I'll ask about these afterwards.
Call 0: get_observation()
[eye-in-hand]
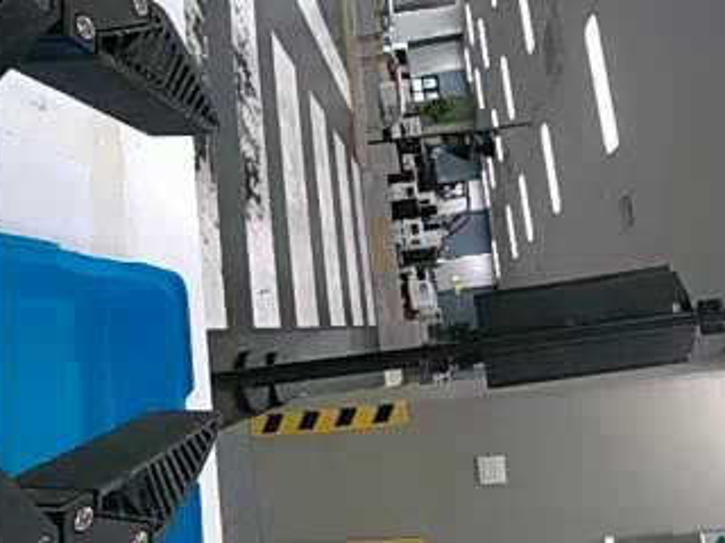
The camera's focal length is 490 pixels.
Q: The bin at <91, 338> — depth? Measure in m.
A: 0.48 m
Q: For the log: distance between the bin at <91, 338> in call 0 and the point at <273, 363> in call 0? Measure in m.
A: 2.49 m
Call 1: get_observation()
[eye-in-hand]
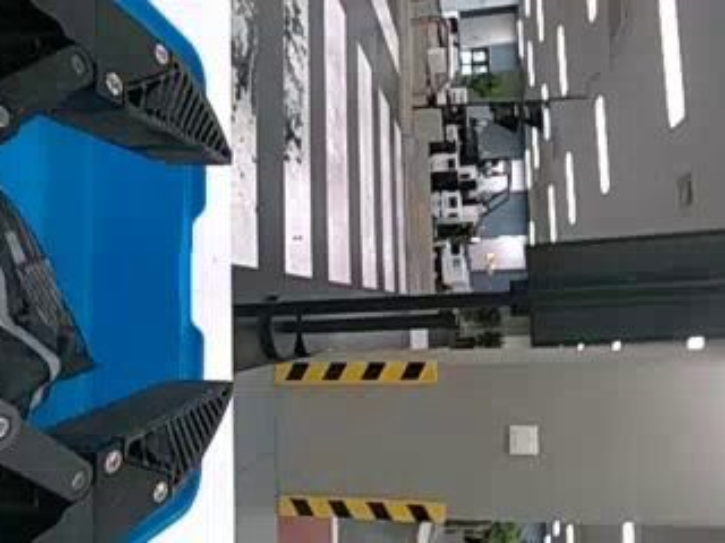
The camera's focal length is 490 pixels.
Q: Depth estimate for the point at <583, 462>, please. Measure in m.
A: 2.04 m
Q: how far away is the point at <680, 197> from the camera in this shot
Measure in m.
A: 3.92 m
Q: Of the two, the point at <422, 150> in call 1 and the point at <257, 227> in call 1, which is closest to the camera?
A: the point at <257, 227> in call 1
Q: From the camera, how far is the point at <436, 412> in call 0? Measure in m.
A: 2.34 m
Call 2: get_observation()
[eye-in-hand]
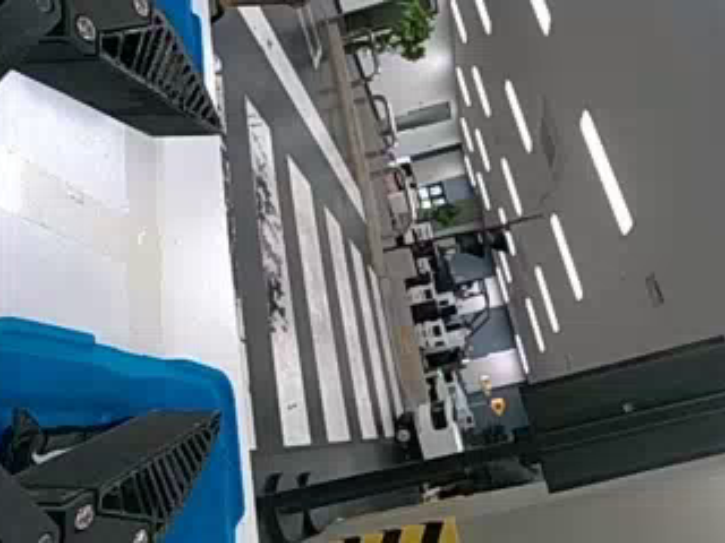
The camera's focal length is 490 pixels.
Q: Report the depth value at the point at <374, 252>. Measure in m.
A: 7.00 m
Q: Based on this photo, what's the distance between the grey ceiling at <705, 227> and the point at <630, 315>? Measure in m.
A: 1.92 m
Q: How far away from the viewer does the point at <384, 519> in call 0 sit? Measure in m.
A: 2.33 m
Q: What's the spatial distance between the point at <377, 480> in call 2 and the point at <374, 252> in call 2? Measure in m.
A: 5.53 m
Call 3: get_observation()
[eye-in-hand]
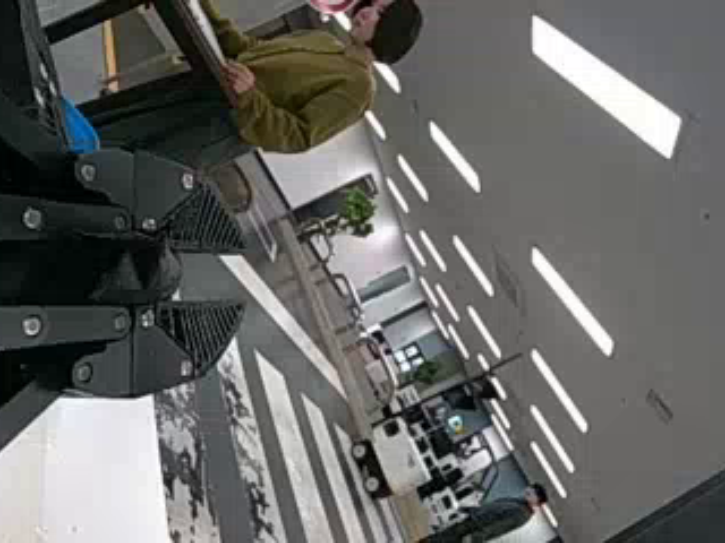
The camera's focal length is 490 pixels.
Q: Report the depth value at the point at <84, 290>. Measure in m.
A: 0.17 m
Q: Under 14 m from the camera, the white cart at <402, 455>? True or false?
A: true
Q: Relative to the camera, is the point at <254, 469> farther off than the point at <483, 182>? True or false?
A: false
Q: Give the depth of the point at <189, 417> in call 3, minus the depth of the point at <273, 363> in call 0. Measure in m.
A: -0.54 m
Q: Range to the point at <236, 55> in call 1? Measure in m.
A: 2.19 m
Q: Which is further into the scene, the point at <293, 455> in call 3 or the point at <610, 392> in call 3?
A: the point at <610, 392> in call 3
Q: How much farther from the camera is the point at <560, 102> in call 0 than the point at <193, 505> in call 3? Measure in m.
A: 3.69 m
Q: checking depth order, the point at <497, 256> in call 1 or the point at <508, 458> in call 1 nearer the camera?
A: the point at <508, 458> in call 1
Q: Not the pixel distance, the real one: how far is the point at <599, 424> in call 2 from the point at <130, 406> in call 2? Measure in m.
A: 1.41 m
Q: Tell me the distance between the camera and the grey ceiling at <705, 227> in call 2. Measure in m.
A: 3.00 m
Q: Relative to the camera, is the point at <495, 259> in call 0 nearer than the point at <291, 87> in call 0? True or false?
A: false
